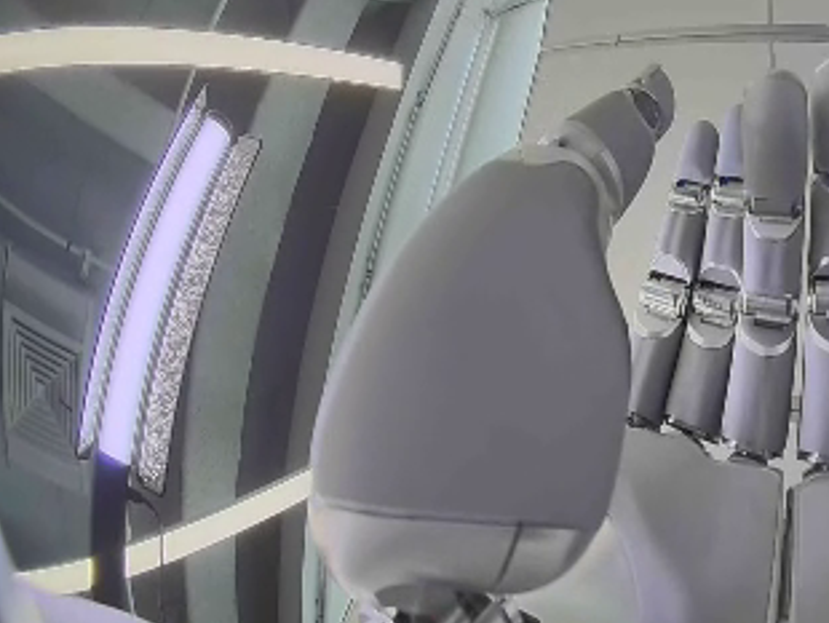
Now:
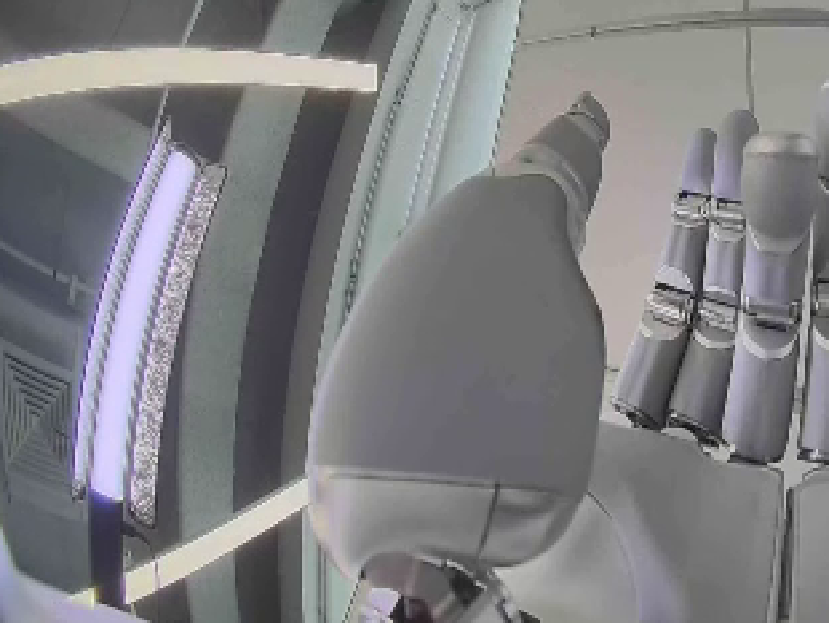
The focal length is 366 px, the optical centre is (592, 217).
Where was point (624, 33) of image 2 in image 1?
[649, 43]
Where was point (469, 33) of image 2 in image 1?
[492, 38]
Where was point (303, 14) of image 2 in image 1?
[330, 10]
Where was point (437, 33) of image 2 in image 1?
[461, 37]
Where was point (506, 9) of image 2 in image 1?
[530, 16]
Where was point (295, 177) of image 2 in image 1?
[316, 170]
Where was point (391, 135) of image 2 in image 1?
[413, 134]
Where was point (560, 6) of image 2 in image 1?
[585, 15]
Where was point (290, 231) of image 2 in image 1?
[308, 223]
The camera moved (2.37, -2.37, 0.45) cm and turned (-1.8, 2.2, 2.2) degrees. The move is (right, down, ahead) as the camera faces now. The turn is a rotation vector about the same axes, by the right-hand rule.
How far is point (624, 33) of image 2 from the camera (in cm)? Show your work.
Match in image 1: (649, 43)
Lens distortion: too large to triangulate
Depth by eye ≈ 121.7 cm
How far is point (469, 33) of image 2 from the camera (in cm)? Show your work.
Match in image 1: (492, 38)
Lens distortion: too large to triangulate
Depth by eye ≈ 208.6 cm
